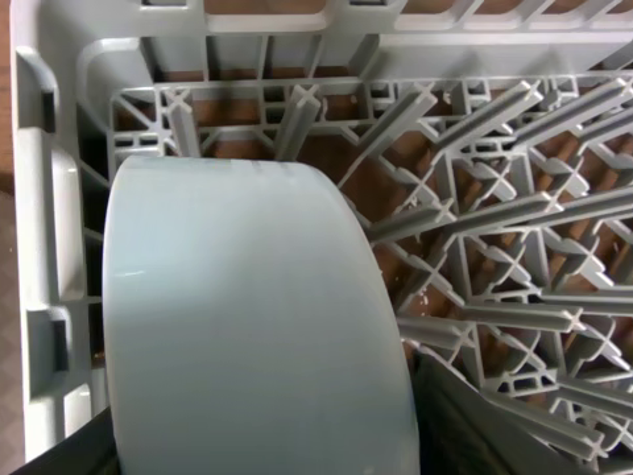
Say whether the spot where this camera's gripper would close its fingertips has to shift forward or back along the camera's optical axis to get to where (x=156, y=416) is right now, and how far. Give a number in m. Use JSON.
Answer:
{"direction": "back", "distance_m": 0.036}

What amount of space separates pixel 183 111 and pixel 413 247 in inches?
6.52

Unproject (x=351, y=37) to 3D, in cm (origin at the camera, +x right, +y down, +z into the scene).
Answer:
(1.9, -10.8, 23.0)

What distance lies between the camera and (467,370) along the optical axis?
0.261m

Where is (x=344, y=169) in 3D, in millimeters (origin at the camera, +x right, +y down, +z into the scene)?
(17, -42, 266)

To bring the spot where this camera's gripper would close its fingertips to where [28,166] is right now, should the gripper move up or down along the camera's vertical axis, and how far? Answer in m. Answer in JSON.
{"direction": "up", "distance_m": 0.060}

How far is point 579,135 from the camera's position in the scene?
300 mm

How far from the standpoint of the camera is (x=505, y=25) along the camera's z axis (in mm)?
237

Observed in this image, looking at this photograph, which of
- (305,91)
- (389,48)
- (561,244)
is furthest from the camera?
(561,244)

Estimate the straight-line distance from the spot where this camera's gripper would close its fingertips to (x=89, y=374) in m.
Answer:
0.119

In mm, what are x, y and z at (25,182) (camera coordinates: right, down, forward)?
(-103, -19, 145)

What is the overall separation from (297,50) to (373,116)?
2.55 inches

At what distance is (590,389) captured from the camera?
0.252m

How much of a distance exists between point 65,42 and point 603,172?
333mm

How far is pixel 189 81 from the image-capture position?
0.251 metres

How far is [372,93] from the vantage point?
0.914 ft

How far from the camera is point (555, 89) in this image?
0.299 metres

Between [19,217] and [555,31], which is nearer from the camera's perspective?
[19,217]

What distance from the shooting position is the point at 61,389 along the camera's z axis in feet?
0.485

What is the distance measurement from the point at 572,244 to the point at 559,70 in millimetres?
116

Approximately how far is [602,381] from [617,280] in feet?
0.219

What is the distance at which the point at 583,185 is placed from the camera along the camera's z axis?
0.284m

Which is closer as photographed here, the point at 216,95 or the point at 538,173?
the point at 216,95

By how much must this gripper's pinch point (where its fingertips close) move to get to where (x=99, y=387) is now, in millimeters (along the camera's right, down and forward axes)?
(-88, 31, 85)

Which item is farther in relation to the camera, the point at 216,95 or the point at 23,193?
the point at 216,95

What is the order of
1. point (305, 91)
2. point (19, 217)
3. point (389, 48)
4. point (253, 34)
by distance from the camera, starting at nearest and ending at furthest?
1. point (19, 217)
2. point (305, 91)
3. point (253, 34)
4. point (389, 48)

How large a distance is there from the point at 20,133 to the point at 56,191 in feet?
0.097
